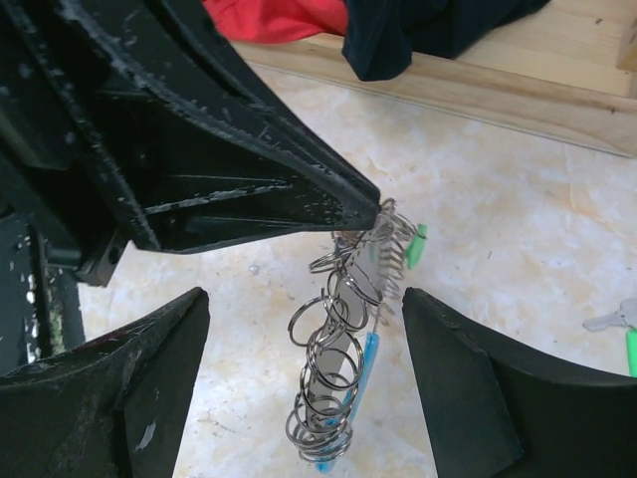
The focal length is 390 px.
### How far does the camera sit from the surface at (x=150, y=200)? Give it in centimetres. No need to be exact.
approximately 12 cm

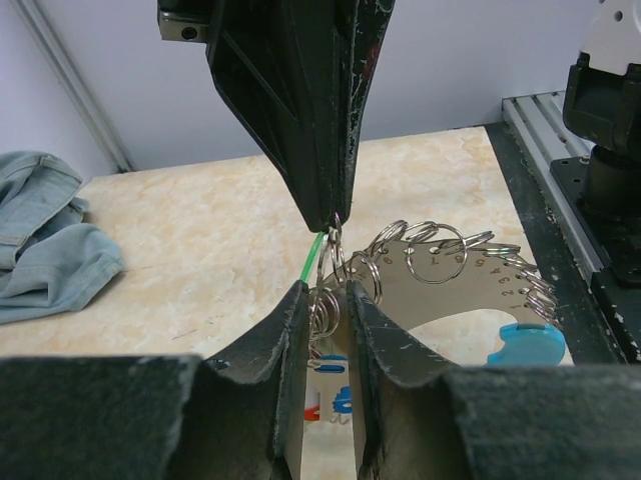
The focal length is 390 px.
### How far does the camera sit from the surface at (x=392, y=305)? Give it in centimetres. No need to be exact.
approximately 16 cm

